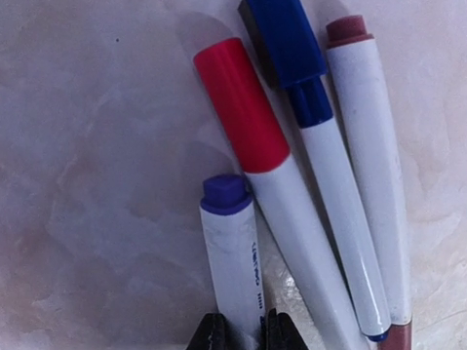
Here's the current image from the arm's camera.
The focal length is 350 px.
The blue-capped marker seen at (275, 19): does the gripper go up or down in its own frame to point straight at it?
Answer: You'd move up.
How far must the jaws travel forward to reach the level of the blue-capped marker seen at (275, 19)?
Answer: About 12 millimeters along the axis.
